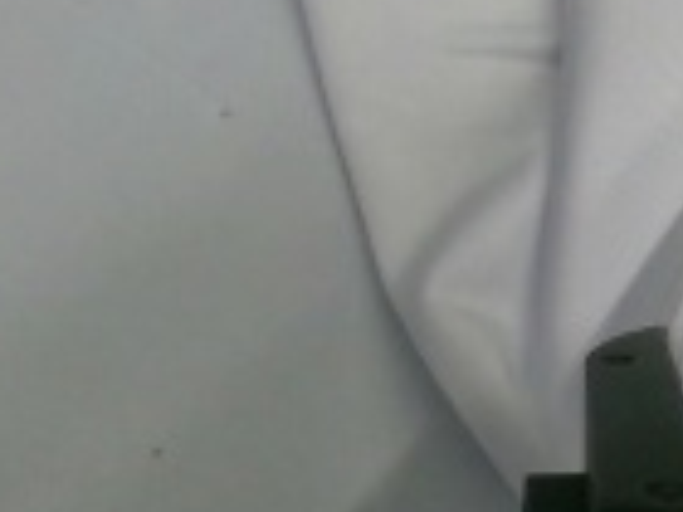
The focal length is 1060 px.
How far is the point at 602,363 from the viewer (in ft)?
0.316

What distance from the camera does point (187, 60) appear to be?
16.6cm

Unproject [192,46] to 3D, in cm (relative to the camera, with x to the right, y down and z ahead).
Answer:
(-2.0, -3.0, 16.7)

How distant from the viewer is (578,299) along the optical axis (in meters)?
0.120

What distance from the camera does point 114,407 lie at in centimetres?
14.5

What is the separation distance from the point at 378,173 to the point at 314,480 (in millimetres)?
43

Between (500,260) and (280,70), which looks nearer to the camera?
(500,260)

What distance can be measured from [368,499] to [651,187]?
53 mm

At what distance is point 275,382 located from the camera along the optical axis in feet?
0.469

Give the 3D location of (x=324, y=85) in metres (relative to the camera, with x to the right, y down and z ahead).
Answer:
(-0.001, -0.024, 0.160)

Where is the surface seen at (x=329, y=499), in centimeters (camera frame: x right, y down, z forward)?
(-0.1, 3.1, 13.5)

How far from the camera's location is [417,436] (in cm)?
13.5

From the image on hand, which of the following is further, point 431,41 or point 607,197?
point 431,41

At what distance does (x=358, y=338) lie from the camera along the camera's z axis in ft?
0.472

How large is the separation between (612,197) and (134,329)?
0.065 metres

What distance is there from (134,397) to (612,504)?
8.4 cm

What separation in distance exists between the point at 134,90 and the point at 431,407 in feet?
0.216

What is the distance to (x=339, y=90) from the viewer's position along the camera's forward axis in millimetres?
159

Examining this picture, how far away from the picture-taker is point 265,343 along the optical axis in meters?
0.145
